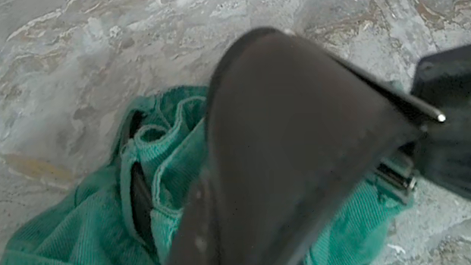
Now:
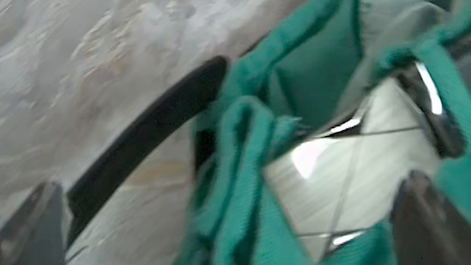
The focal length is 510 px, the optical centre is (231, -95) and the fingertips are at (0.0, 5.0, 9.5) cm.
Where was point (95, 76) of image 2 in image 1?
[26, 62]
